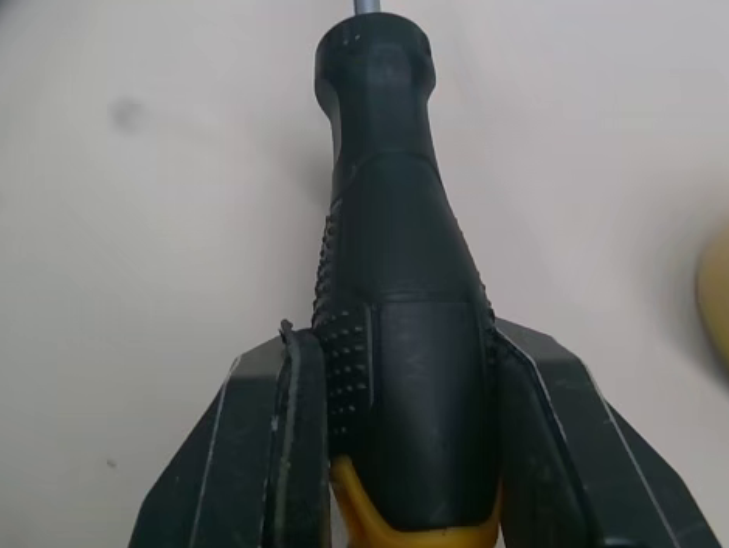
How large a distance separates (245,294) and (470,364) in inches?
2.15

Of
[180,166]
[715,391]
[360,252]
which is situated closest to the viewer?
[360,252]

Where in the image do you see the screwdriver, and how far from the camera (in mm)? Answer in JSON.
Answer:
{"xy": [385, 215], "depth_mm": 89}

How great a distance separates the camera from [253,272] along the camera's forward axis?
121 millimetres

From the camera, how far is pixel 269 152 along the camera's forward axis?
132 millimetres

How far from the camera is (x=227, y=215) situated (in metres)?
0.127

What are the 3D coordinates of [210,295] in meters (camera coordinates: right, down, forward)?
(-0.030, 0.004, 0.119)

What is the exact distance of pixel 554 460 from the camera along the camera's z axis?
0.064 meters

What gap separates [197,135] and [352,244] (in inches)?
2.53

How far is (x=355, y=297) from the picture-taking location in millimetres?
84

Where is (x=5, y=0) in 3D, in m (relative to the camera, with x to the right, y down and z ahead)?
(-0.088, -0.067, 0.147)

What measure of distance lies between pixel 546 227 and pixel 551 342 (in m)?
0.047

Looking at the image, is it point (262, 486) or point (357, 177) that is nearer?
point (262, 486)

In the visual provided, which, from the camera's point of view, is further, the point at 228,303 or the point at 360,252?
the point at 228,303

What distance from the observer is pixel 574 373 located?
7.4cm

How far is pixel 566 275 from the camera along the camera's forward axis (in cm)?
12.0

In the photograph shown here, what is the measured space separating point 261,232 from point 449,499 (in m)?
0.069

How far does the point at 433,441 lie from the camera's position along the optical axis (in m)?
0.076
